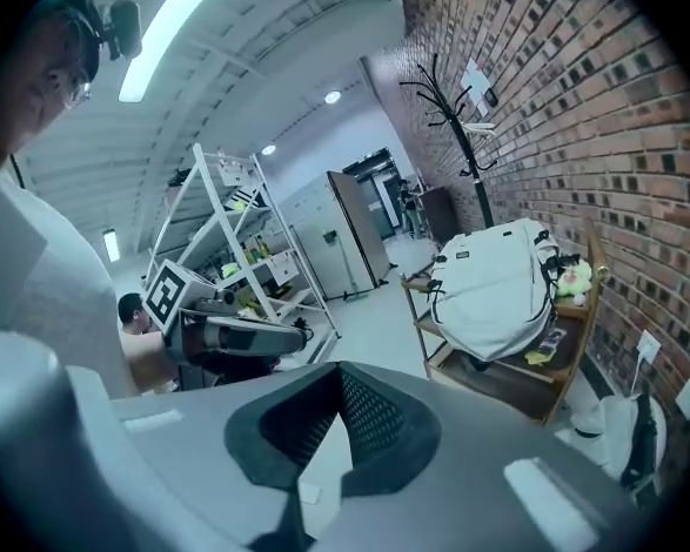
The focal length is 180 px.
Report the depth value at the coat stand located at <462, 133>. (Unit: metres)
About 0.71m.
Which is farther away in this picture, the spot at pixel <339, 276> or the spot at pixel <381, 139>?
The spot at pixel <381, 139>.
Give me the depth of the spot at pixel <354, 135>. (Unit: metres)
About 5.08m.
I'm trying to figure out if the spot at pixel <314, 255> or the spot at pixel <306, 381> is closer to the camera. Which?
The spot at pixel <306, 381>.
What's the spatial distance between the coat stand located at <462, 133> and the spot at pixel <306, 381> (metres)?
About 1.23m.
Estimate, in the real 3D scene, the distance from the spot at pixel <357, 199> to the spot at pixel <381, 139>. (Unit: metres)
About 3.92m.
